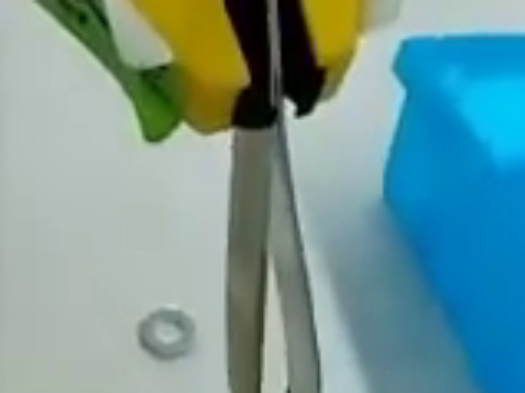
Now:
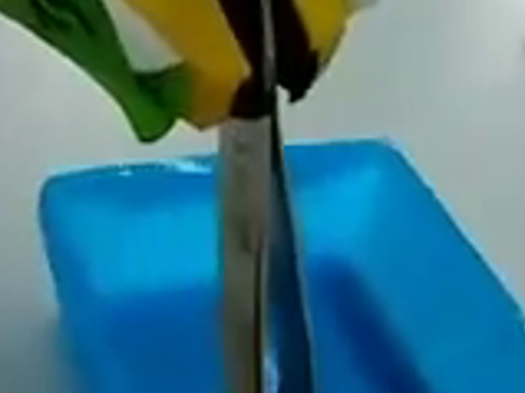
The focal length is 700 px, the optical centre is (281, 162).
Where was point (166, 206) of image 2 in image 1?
[494, 87]
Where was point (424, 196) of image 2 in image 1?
out of view
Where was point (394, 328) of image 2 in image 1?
out of view
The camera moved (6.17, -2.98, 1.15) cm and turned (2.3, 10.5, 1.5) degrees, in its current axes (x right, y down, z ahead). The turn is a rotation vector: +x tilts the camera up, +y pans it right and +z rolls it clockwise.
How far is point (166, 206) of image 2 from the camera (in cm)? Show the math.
Match in image 1: (494, 87)
Lens distortion: too large to triangulate
Depth ≈ 21.2 cm
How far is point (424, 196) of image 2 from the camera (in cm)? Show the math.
Match in image 1: out of view, so can't triangulate
Depth ≈ 22.6 cm
